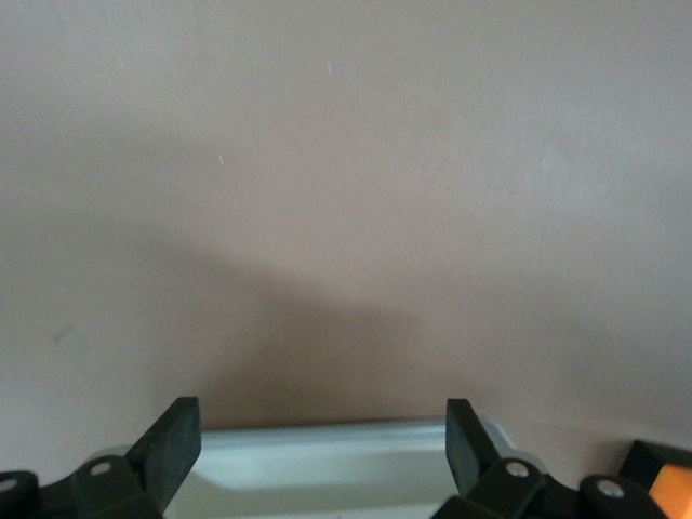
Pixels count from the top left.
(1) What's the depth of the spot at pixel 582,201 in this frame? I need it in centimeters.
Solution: About 30.9 centimeters.
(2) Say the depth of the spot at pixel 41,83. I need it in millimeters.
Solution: About 270 millimeters.
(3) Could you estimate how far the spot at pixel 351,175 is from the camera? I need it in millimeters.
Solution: About 295 millimeters.
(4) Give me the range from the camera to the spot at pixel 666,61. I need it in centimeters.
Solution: About 28.5 centimeters.
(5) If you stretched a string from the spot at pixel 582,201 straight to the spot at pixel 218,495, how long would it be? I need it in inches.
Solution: About 14.0 inches.
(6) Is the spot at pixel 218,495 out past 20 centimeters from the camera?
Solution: Yep.
